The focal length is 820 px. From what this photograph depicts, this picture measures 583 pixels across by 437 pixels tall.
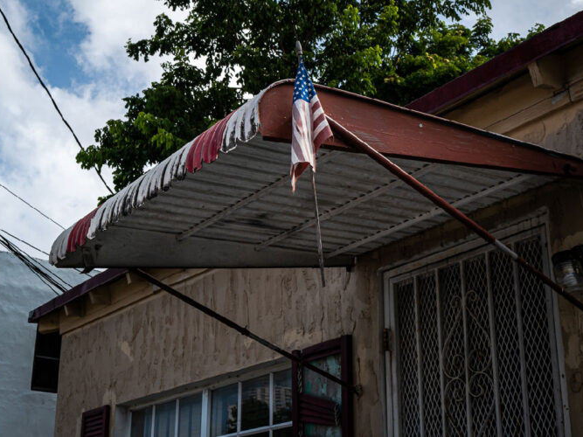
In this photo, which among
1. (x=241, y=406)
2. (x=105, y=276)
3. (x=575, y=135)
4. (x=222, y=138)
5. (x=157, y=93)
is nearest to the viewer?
(x=222, y=138)

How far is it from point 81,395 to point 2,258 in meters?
8.28

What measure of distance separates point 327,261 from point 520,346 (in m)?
1.89

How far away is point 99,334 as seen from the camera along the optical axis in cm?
1073

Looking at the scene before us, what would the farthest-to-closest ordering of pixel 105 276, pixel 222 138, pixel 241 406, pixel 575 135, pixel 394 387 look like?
1. pixel 105 276
2. pixel 241 406
3. pixel 394 387
4. pixel 575 135
5. pixel 222 138

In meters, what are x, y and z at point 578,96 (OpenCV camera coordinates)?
(1.84, -0.78, 5.29)

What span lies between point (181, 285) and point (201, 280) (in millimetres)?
428

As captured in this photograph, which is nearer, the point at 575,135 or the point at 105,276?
the point at 575,135

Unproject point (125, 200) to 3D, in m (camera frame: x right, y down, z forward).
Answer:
(-1.07, -0.12, 5.29)

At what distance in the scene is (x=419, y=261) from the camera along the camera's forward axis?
6.23m

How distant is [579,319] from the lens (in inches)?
194

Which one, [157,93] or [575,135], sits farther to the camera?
[157,93]

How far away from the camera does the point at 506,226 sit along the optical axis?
5.55 m

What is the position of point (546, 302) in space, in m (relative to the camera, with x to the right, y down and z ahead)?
(1.61, 0.53, 5.20)

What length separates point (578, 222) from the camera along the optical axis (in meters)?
5.10

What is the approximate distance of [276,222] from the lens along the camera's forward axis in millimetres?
5785

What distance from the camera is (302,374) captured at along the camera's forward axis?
714 cm

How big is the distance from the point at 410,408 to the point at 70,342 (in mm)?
6631

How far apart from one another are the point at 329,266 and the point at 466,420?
69.2 inches

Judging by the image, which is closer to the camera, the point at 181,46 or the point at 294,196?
the point at 294,196

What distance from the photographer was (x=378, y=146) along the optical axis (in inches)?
168

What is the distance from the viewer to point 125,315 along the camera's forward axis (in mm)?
10266

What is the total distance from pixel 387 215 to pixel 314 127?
193 cm
